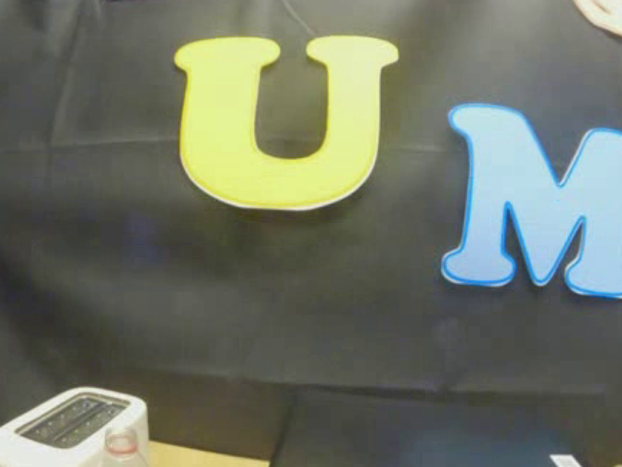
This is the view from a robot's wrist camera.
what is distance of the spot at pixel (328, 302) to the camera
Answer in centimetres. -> 69.0 cm.
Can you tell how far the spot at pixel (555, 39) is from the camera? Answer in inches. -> 27.1 in.
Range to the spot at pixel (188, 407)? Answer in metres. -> 0.710 m.
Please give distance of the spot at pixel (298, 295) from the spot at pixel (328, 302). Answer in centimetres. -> 4.8 cm.
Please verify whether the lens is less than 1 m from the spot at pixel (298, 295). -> Yes.
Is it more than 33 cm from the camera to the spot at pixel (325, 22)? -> Yes.
